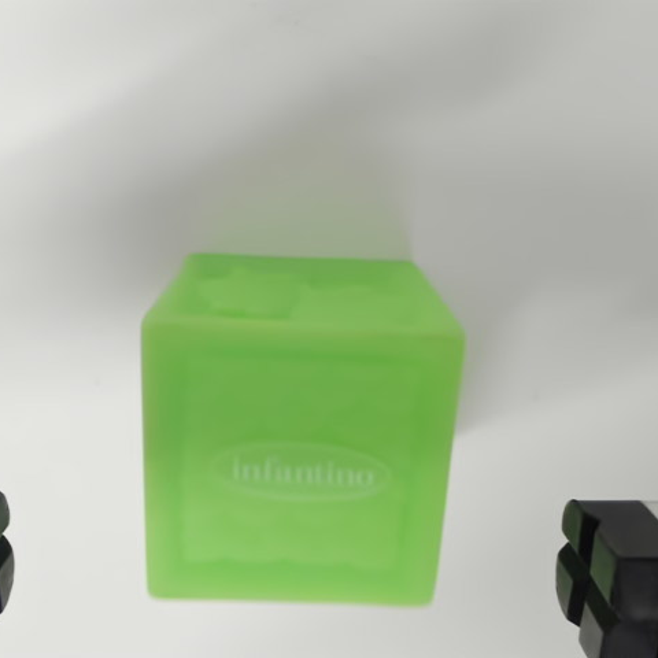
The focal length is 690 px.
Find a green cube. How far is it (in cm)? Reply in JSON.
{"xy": [303, 376], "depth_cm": 11.3}
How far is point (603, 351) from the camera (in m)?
0.168
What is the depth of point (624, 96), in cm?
15.1
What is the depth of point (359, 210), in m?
0.158
